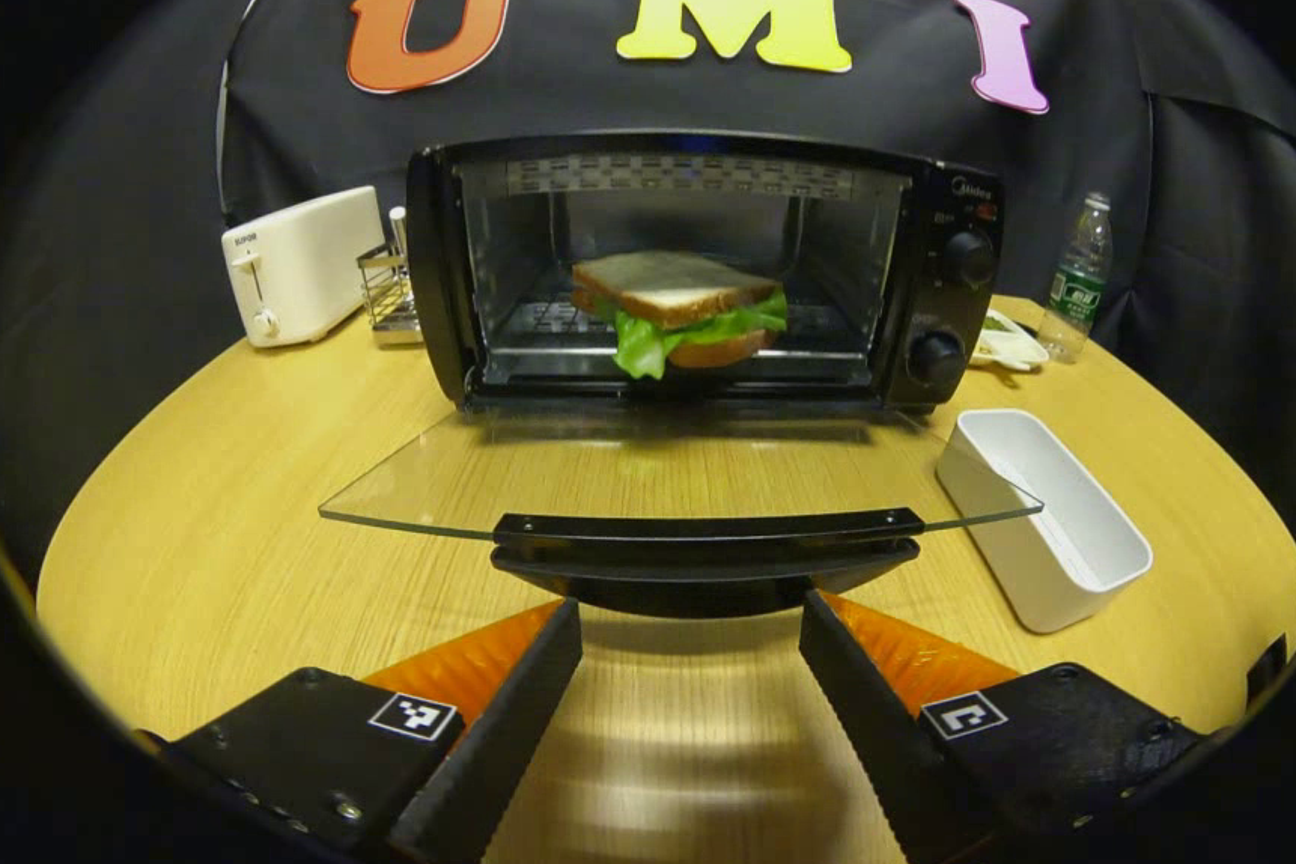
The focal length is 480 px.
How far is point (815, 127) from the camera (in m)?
0.58
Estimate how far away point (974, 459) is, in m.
0.23
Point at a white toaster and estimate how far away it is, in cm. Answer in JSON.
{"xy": [298, 264], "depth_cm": 34.7}
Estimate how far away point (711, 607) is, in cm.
13.8
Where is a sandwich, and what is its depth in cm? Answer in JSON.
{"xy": [693, 312], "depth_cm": 26.2}
